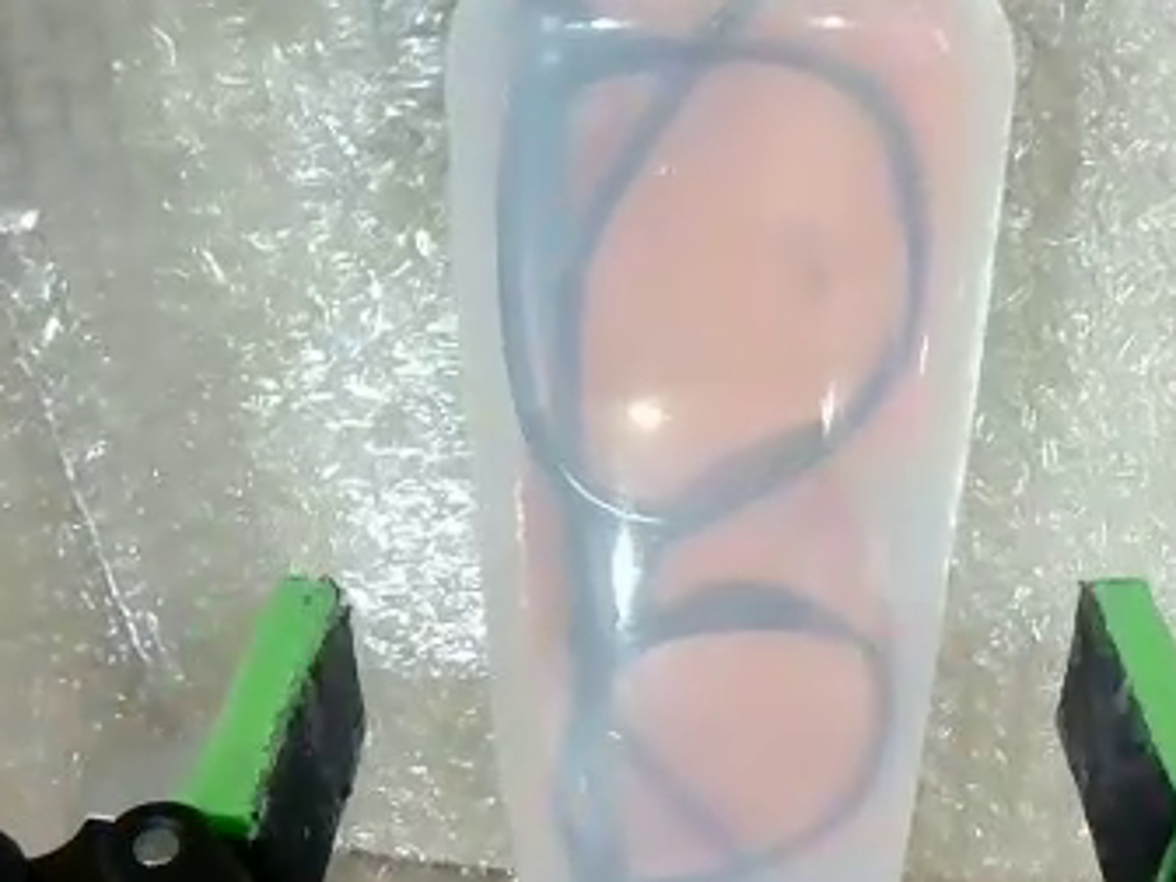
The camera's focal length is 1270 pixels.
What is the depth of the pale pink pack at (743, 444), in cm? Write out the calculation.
Physical span ≈ 7.2 cm
Edges: (474, 444), (967, 444)
Span in pixels = 967 - 474 = 493 px
Distance = focal length * physical span / span in pixels = 1270 * 7.2 / 493 = 18.5 cm
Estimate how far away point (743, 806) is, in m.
0.198
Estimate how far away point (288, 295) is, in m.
0.180
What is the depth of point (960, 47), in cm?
15.4
